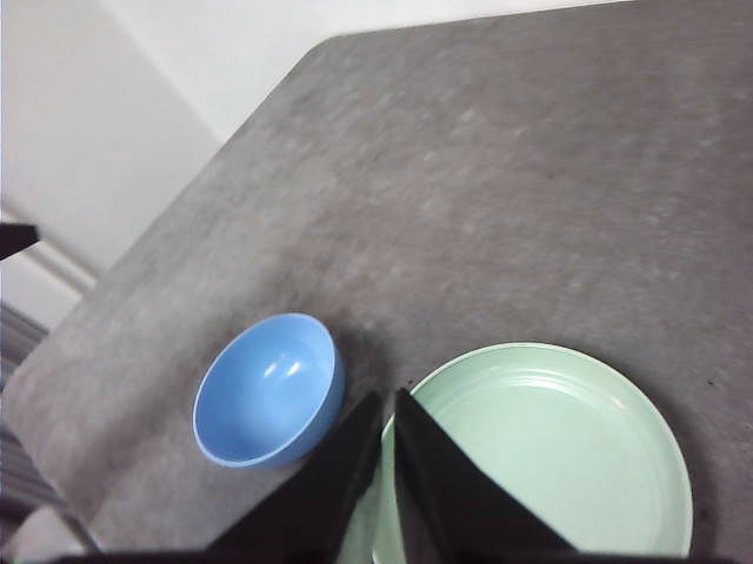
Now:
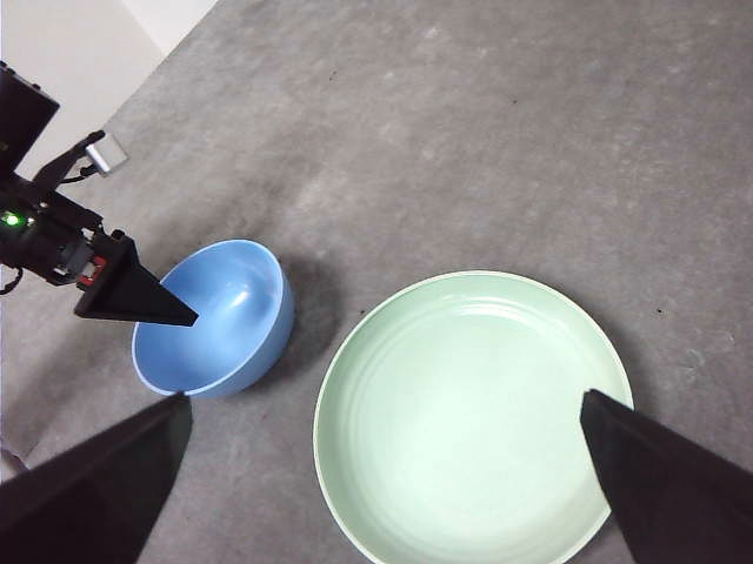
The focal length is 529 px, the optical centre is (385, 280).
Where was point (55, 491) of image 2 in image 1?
on the gripper
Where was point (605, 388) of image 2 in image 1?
[658, 462]
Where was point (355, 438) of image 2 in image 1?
hidden
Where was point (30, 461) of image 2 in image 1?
[93, 527]
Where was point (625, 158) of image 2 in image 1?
[664, 229]
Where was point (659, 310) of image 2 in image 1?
[710, 382]
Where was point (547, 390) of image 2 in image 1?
[600, 464]
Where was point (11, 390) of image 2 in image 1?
[76, 460]
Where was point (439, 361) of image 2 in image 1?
[489, 433]
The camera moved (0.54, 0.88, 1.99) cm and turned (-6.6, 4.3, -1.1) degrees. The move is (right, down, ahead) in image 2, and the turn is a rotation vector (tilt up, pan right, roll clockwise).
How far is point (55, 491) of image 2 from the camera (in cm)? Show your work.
Same point in image 1: it moves with the camera, so can't triangulate
Depth by eye ~ 8.0 cm
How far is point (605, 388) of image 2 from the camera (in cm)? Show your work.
Same point in image 1: (658, 462)
Lens distortion: small
With the camera's turn undone = (658, 462) rotated by (6.6, -4.3, 1.1) degrees = (599, 396)
Disparity in y = 396 - 388 = 8 px, too small to triangulate
Depth by eye ~ 31.3 cm
